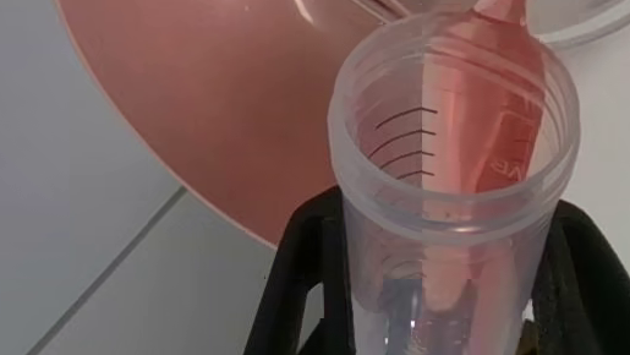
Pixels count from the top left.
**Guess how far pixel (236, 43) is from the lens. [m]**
Around 0.294 metres.

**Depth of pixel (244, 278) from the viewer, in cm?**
Around 57.7 centimetres.

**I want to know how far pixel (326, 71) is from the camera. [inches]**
Around 11.8 inches.

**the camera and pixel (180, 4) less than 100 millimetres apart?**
No.

